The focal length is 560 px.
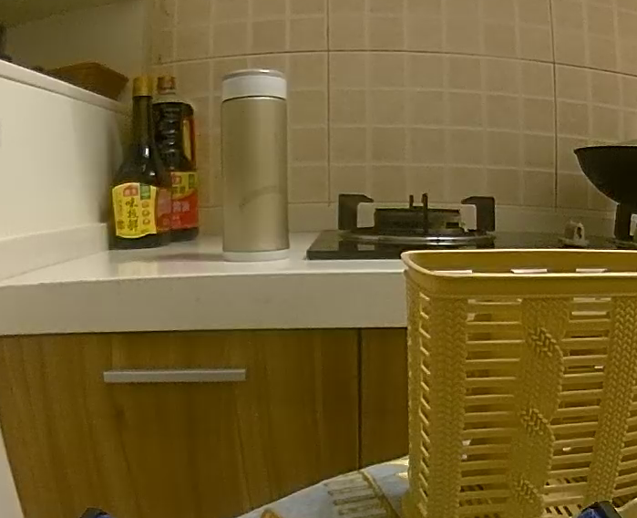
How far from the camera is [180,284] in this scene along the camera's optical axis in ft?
1.613

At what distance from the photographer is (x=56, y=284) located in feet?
1.635

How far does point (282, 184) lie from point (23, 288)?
11.30 inches

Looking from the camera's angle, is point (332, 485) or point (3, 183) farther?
point (3, 183)

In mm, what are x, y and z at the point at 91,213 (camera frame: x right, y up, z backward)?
(-350, 80, -823)

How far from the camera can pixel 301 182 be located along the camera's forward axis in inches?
42.15

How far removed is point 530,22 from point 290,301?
2.851 feet

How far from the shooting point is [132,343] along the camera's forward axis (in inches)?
20.02

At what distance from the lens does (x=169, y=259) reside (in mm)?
649

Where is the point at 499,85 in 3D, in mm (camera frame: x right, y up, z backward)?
(348, 353, -1034)

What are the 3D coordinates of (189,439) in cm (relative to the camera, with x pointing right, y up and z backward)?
(-12.9, -17.3, -52.1)

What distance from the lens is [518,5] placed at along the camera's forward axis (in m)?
1.013

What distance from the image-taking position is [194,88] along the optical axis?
1059 mm

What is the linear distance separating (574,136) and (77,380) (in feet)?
3.234

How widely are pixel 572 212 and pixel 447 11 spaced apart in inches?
18.64

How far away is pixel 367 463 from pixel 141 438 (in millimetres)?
228

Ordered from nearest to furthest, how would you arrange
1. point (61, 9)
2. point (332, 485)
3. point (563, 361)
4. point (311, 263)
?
point (563, 361) → point (332, 485) → point (311, 263) → point (61, 9)

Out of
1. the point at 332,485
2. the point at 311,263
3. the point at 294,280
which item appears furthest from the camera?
the point at 311,263

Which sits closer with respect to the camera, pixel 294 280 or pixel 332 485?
pixel 332 485

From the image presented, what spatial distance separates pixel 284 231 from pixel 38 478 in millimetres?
391

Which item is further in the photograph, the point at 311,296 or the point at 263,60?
the point at 263,60

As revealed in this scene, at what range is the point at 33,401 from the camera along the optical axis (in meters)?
0.525

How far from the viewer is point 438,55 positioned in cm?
103.3
